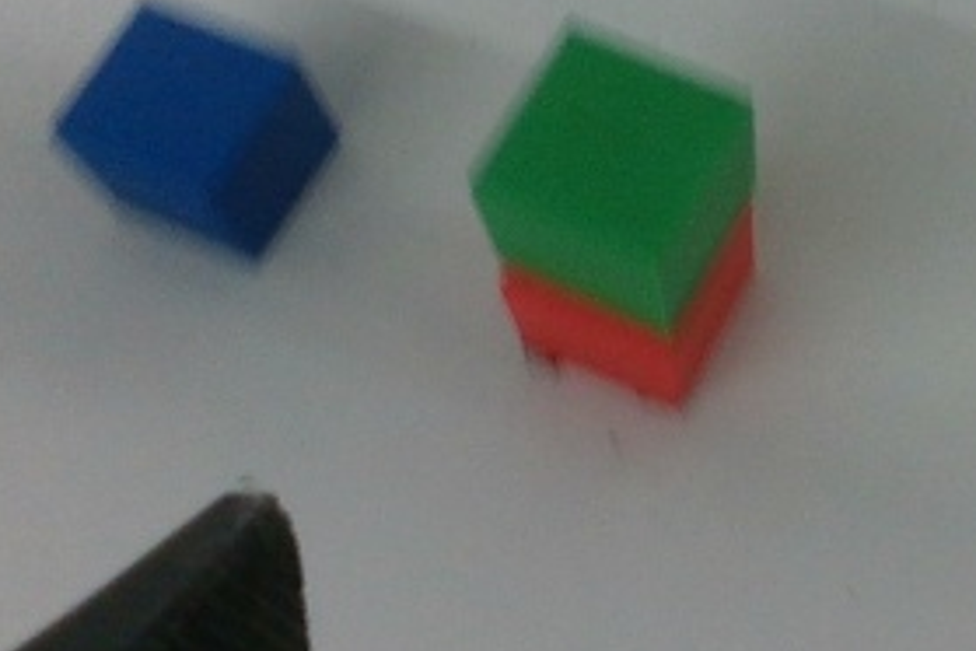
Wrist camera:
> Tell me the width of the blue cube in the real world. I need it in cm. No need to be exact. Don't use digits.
seven centimetres
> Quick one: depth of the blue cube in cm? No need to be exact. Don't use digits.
forty-three centimetres
